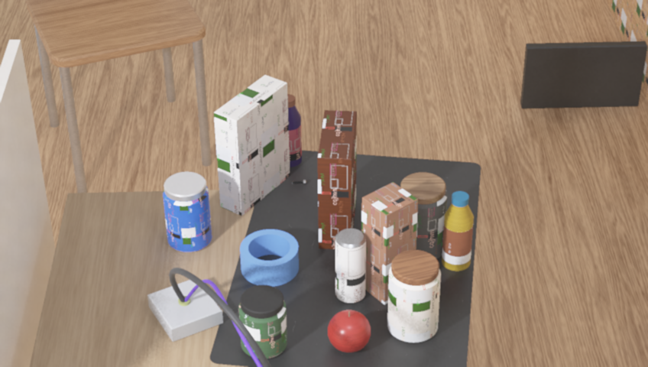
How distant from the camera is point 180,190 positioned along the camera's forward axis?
2.388 m

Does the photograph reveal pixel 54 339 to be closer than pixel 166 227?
Yes

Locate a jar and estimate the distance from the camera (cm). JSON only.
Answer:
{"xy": [413, 296], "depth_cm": 218.5}

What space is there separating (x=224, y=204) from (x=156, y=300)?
12.60 inches

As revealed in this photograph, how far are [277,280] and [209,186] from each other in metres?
1.532

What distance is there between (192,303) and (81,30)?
1604 millimetres

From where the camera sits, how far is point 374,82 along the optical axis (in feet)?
14.180

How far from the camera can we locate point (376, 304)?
2334 mm

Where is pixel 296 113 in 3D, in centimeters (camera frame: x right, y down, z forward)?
(-5.4, -13.9, 261.6)

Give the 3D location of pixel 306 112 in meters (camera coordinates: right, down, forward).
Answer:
(-0.057, -0.224, 4.183)

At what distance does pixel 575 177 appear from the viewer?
12.770ft

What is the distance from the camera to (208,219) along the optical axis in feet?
8.009

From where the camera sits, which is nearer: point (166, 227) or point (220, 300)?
point (220, 300)

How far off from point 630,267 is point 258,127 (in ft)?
4.822

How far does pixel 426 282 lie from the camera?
2.176m

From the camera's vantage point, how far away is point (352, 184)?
2413 mm

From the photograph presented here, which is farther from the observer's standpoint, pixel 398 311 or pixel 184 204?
pixel 184 204

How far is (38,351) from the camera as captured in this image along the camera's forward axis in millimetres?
2246
